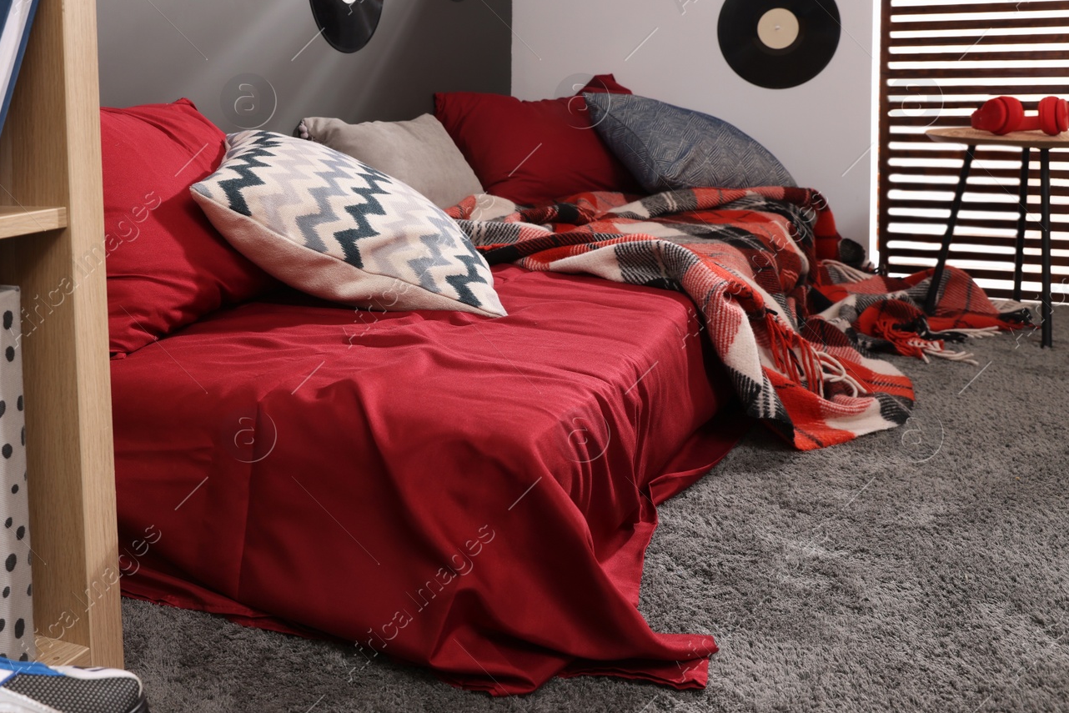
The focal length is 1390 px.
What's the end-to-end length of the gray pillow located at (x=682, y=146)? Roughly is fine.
0.5 meters.

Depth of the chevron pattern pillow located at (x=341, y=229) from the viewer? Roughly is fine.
1.8 meters.

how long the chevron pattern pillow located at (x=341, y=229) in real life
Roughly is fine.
0.4 meters.

